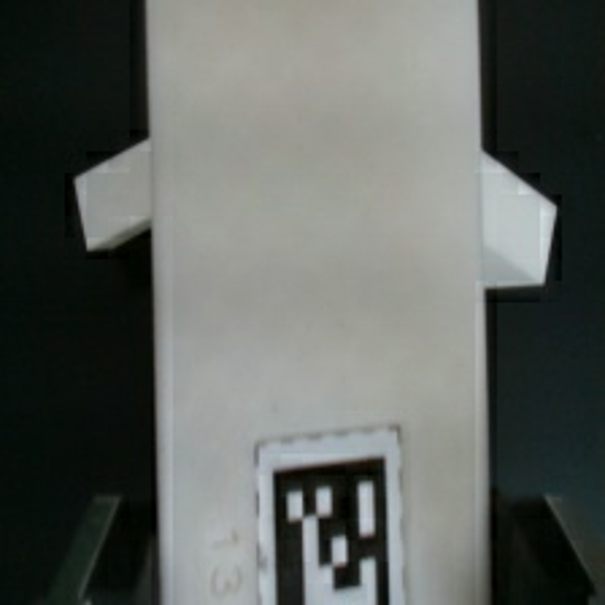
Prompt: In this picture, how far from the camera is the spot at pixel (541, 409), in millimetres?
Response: 248

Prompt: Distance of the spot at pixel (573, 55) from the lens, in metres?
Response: 0.240

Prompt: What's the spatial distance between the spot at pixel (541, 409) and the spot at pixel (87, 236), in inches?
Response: 9.9

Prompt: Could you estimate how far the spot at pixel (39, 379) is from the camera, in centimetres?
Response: 24.4

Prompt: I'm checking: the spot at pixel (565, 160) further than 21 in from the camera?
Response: no

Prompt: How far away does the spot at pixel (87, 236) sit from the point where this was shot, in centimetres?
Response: 21.1

